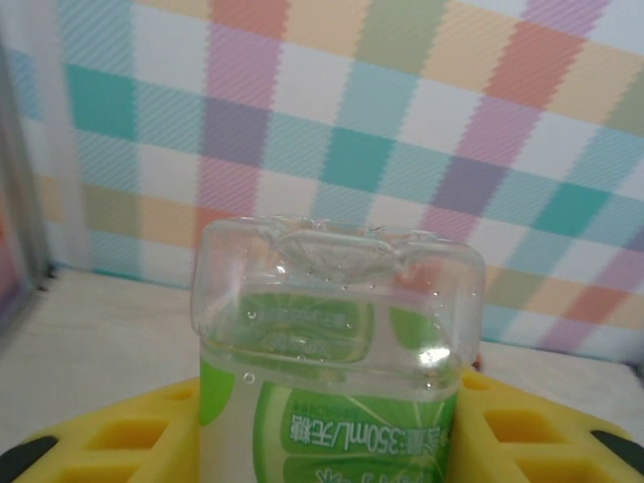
Question: Could you estimate how far point [84, 333] is from the camera?
Answer: 22.9 inches

Question: I need the actual distance from point [174, 259] to point [401, 66], not the on-screen one.
Answer: 18.4 inches

Question: Seen from the camera, which is farther off, point [251, 32] or point [174, 259]?
Answer: point [174, 259]

Question: How far does the camera sit from point [395, 71]?
Answer: 19.3 inches

Question: I want to know how far point [139, 133] is from the camera.
Answer: 21.3 inches

Question: What depth does the camera see point [77, 73] at?
Answer: 19.5 inches

Question: What distance separates point [251, 32] from point [84, 333]?
Answer: 19.0 inches

